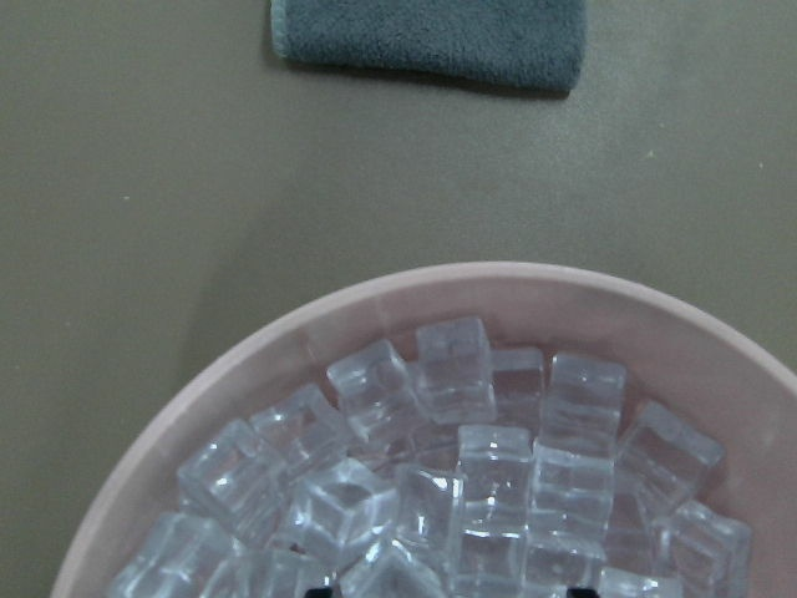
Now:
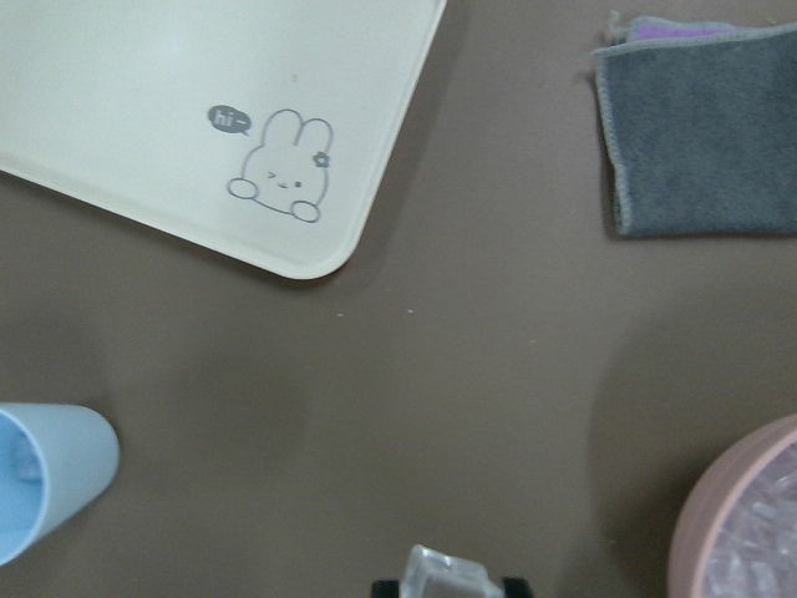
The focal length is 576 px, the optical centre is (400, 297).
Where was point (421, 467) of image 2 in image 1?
out of view
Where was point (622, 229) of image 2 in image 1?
[273, 44]
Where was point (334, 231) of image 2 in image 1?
out of view
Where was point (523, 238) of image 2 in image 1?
[141, 44]
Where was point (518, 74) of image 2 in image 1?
out of view
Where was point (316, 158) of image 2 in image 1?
out of view
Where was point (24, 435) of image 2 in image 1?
out of view
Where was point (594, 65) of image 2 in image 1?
out of view
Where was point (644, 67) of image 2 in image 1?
out of view
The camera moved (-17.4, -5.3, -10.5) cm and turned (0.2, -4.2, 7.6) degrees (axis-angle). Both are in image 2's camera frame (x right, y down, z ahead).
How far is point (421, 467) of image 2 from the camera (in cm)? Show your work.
In image 1: out of view, so can't triangulate
Depth by eye ≈ 33.6 cm
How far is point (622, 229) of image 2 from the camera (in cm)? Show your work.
In image 1: (273, 44)
Lens distortion: small
Corrected for the turn = (273, 44) rotated by (-0.2, 4.2, -7.6) degrees = (285, 66)
Disparity in x = 285 - 622 = -337 px
Pixels from centre = 285 - 400 = -115 px
Depth = (focal length * move right - pixels from centre * move ahead) / disparity = (576 * (-17.4) - (-115) * (-10.5)) / (-337) = (-10022.4 - 1207.5) / (-337) = -11229.9 / (-337) = 33.3 cm
